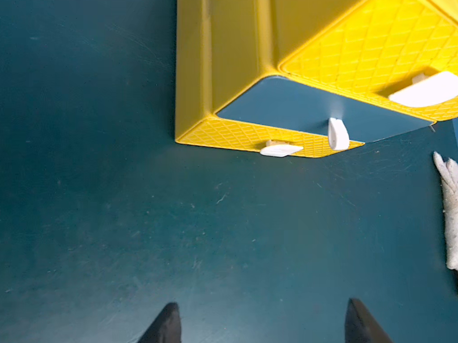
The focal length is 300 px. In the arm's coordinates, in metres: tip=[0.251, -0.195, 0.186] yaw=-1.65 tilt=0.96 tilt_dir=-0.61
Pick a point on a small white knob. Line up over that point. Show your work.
Small white knob: at (339, 138)
Where the gripper would land: (130, 261)
Gap right in the image: about 0.118 m
Gap up in the image: about 0.084 m
Image right, in the arm's axes = (cos(yaw), sin(yaw)) = (cos(-1.65), sin(-1.65)) = (-0.079, -0.997)
Image up, in the arm's axes = (-sin(yaw), cos(yaw)) = (0.997, -0.079)
Move = gap right * image right + gap up * image up = 0.118 * (-0.079, -0.997) + 0.084 * (0.997, -0.079) = (0.074, -0.124) m
Goal = tip + move = (0.251, -0.195) + (0.074, -0.124) = (0.325, -0.319) m
Distance to move = sqrt(0.074^2 + (-0.124)^2) = 0.144 m
Lined up before moving (within 0.02 m)? 0.144 >= 0.02, so no
